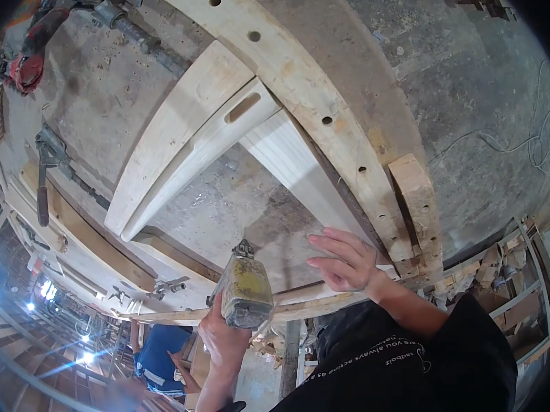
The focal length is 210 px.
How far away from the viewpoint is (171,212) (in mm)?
343

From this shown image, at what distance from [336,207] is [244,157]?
0.438ft

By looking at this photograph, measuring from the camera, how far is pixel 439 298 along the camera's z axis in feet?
5.466

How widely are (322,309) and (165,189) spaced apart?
49.1 cm

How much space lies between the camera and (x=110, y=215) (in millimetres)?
292

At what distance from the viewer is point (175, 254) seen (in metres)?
0.433

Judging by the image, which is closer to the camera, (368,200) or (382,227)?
(368,200)

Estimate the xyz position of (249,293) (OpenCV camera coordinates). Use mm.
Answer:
(-31, 108, 243)

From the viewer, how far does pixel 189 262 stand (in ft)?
1.465

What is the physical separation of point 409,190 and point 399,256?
0.172 meters

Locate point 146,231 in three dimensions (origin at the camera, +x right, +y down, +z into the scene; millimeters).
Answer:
(-278, 53, 395)

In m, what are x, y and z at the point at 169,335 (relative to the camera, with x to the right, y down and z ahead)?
(-0.717, 0.883, 1.113)

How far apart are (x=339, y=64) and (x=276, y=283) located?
486 millimetres

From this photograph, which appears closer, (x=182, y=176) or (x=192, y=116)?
(x=192, y=116)

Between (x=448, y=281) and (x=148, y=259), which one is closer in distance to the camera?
(x=148, y=259)

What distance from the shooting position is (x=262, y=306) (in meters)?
0.236

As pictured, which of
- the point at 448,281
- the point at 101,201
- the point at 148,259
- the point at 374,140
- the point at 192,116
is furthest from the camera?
the point at 448,281

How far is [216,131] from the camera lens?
0.182 metres

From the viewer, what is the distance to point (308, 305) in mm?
520

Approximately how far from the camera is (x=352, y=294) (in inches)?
17.85

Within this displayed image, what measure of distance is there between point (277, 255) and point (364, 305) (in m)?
0.270

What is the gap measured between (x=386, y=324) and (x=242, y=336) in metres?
0.311

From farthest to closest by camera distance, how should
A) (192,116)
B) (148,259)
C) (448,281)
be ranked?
1. (448,281)
2. (148,259)
3. (192,116)
